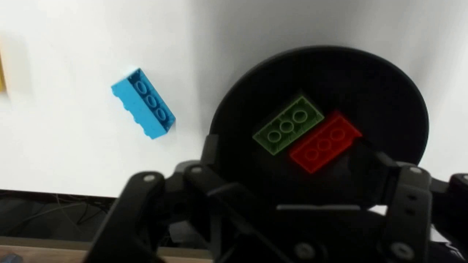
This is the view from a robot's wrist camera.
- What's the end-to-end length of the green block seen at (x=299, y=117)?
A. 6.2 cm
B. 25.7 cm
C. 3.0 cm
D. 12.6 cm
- A. 6.2 cm
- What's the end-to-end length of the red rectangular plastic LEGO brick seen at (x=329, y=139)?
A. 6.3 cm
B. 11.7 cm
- A. 6.3 cm
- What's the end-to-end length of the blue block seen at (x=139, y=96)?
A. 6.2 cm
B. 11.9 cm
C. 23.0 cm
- A. 6.2 cm
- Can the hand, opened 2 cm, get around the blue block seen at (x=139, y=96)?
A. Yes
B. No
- B. No
